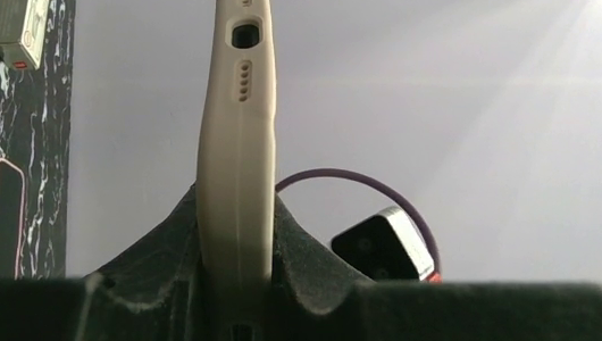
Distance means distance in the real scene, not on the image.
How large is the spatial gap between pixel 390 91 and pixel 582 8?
0.398m

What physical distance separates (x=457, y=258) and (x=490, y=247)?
0.059 m

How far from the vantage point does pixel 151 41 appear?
80.2 cm

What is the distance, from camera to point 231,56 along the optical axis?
0.100 m

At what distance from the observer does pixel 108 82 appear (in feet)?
2.556

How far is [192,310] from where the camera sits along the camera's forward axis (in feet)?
0.265

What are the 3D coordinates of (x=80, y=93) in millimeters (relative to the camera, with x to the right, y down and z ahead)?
(-364, -126, 766)

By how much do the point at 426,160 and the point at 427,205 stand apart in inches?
2.86

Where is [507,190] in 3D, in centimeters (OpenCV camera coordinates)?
(33.2, 3.1, 84.5)

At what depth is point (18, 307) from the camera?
32 mm

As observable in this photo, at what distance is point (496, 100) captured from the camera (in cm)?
87.0

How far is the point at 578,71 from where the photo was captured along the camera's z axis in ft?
2.962

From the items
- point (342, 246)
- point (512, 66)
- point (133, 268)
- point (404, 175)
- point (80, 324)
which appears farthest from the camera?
point (512, 66)

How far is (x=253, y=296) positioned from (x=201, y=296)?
0.011 m

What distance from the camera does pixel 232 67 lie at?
9.8cm

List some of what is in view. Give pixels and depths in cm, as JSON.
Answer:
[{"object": "cream phone case", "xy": [234, 88], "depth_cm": 9.4}]

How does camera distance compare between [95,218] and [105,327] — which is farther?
[95,218]

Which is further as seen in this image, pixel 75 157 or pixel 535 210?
pixel 535 210
